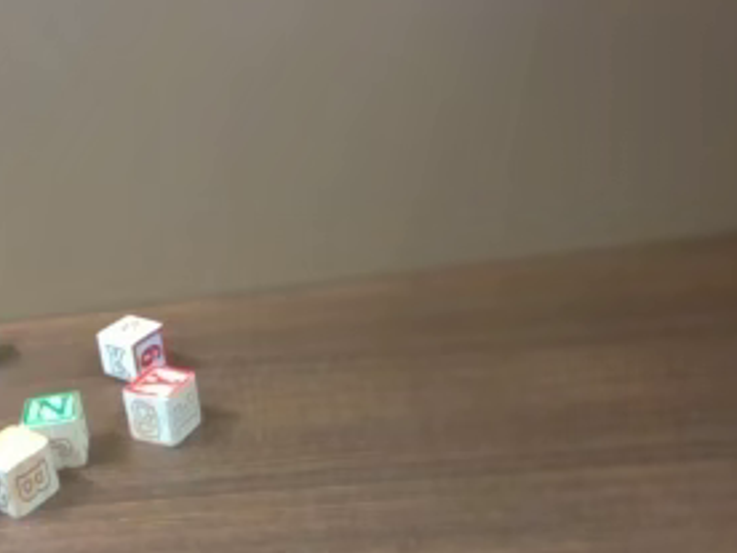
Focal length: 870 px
**Question:** i need the depth for the spot at [230, 102]
**Answer:** 58.0cm

**Question:** what depth is the spot at [527, 329] at
**Answer:** 55.8cm

**Question:** Report the depth value at the spot at [516, 402].
**Answer:** 48.1cm

**Question:** How far does the camera sit from the spot at [618, 276]?
**Answer:** 62.2cm

**Question:** What's the distance from my viewpoint to the spot at [652, 295]?
**Answer:** 59.4cm

